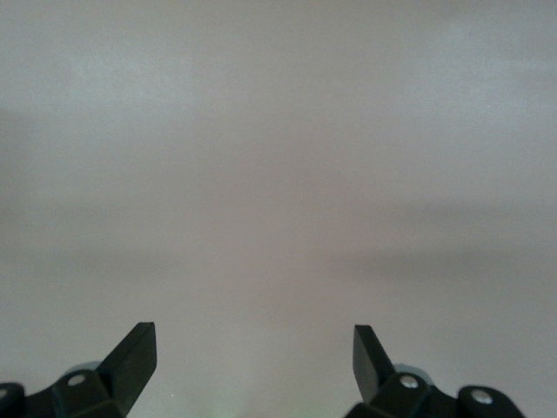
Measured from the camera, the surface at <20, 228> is 54.7 cm away.
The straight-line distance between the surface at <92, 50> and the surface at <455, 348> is 74.6 cm.
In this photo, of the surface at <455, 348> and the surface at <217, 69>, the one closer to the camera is the surface at <217, 69>.
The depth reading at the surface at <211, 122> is 50.2 cm.
